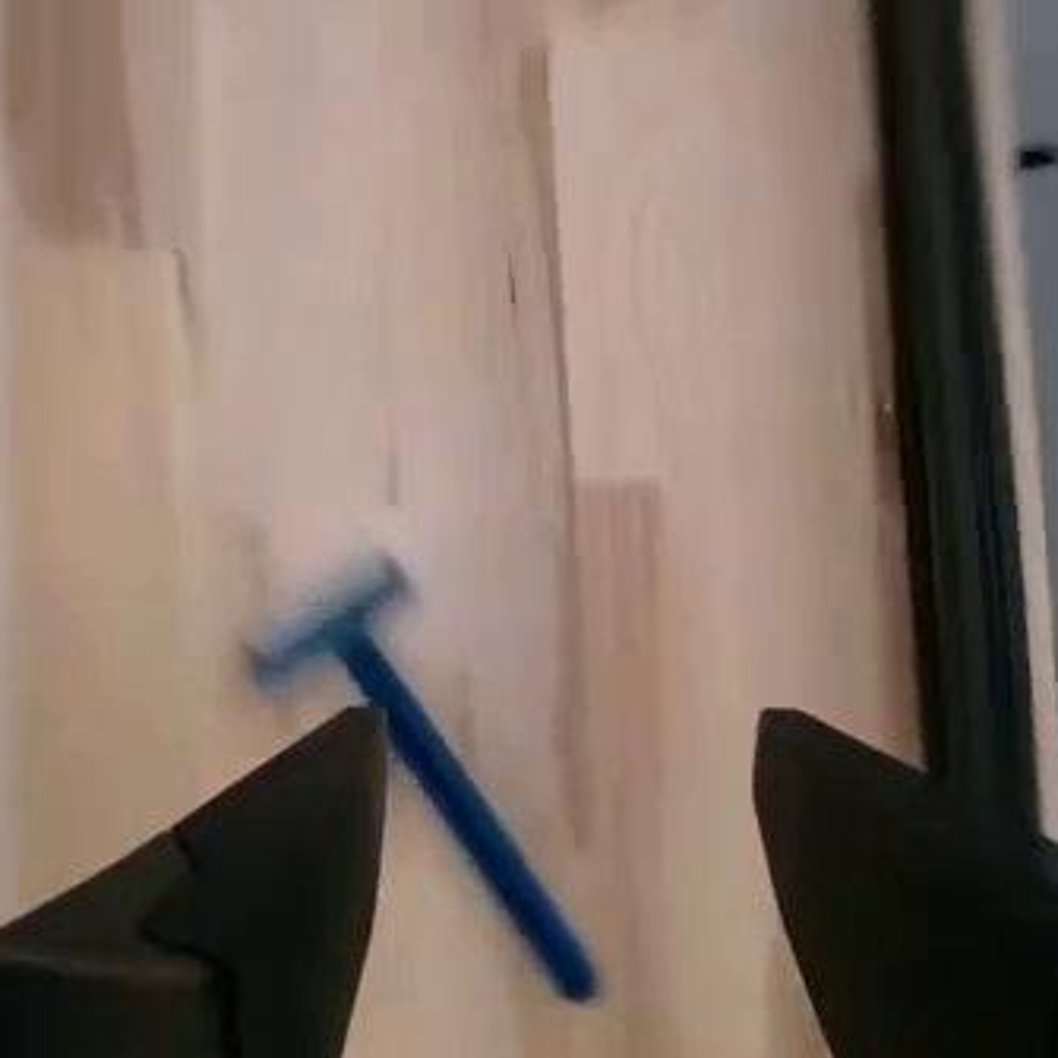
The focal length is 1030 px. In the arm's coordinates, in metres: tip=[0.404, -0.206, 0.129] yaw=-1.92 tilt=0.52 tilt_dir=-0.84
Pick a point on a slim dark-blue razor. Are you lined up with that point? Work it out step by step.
Slim dark-blue razor: at (424, 775)
Where the gripper would land: (366, 706)
Gap right in the picture ~ 0.013 m
Gap up in the picture ~ -0.016 m
Picture right, in the arm's axes = (cos(yaw), sin(yaw)) = (cos(-1.92), sin(-1.92)) = (-0.342, -0.940)
Picture up, in the arm's axes = (-sin(yaw), cos(yaw)) = (0.940, -0.342)
Move = gap right * picture right + gap up * picture up = 0.013 * (-0.342, -0.940) + (-0.016) * (0.940, -0.342) = (-0.019, -0.007) m
Target = tip + move = (0.404, -0.206) + (-0.019, -0.007) = (0.385, -0.213) m
Distance to move = sqrt((-0.019)**2 + (-0.007)**2) = 0.02025 m
Lined up (within 0.02 m)? 0.02025 >= 0.02, so no
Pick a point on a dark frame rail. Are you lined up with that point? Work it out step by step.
Dark frame rail: at (949, 412)
Where the gripper would land: (366, 706)
Gap right in the picture ~ 0.153 m
Gap up in the picture ~ 0.078 m
Picture right, in the arm's axes = (cos(yaw), sin(yaw)) = (cos(-1.92), sin(-1.92)) = (-0.342, -0.940)
Picture up, in the arm's axes = (-sin(yaw), cos(yaw)) = (0.940, -0.342)
Move = gap right * picture right + gap up * picture up = 0.153 * (-0.342, -0.940) + 0.078 * (0.940, -0.342) = (0.021, -0.170) m
Target = tip + move = (0.404, -0.206) + (0.021, -0.170) = (0.425, -0.376) m
Distance to move = sqrt(0.021**2 + (-0.170)**2) = 0.171 m
Lined up (within 0.02 m)? 0.171 >= 0.02, so no
